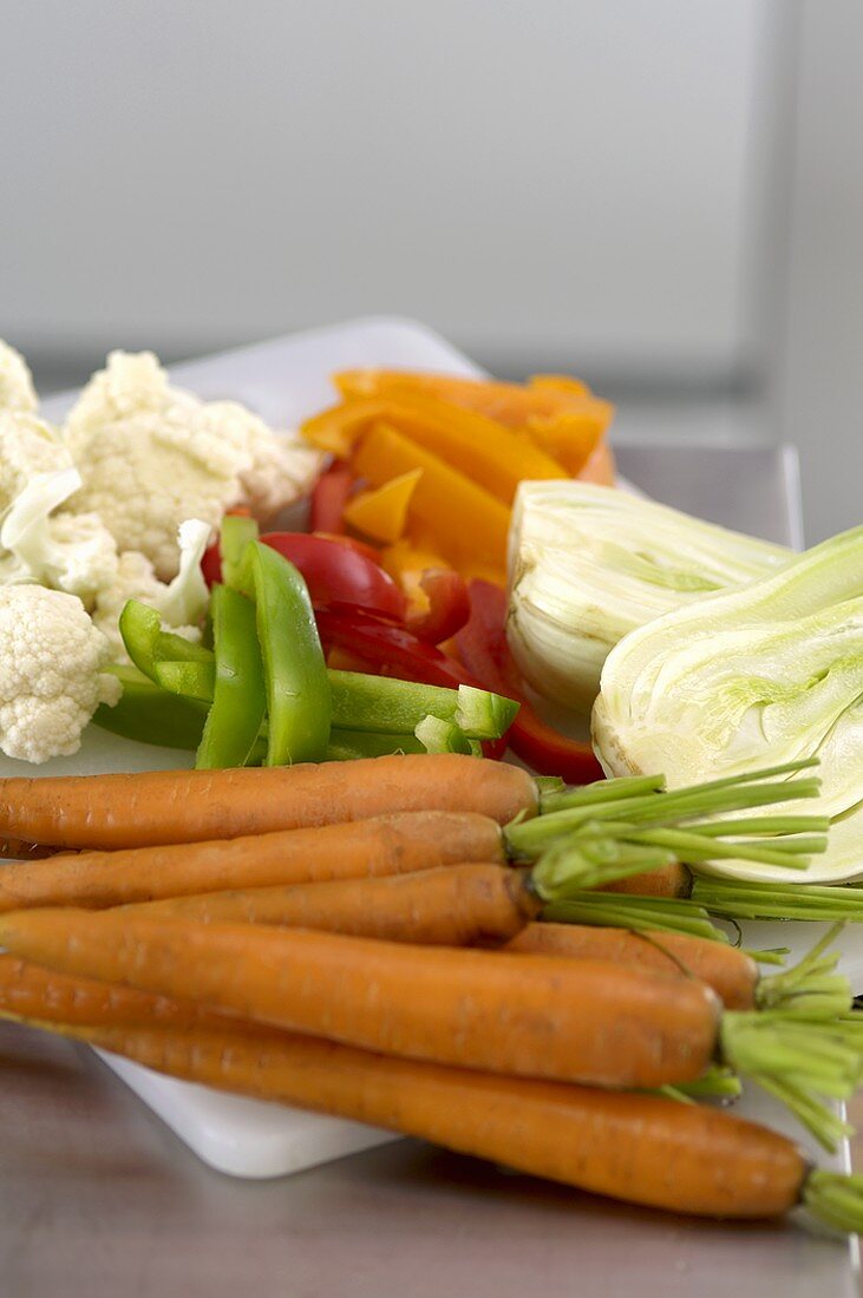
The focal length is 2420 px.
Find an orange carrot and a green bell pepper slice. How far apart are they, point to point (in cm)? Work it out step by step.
Orange carrot: at (499, 1119), depth ≈ 52.2 cm
Green bell pepper slice: at (287, 656), depth ≈ 63.2 cm
Gap across the image ≈ 11.2 cm
Depth gap = 63.2 − 52.2 = 11.0 cm
Straight-line distance = √(gap across the image² + depth gap²) = √(11.2² + 11.0²) = 15.7 cm
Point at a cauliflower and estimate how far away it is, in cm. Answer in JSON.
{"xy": [171, 458], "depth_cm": 74.0}
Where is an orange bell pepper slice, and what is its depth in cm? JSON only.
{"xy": [471, 392], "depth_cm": 82.3}
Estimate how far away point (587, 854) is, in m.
0.519
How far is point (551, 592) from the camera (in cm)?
66.9
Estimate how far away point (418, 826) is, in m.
0.563
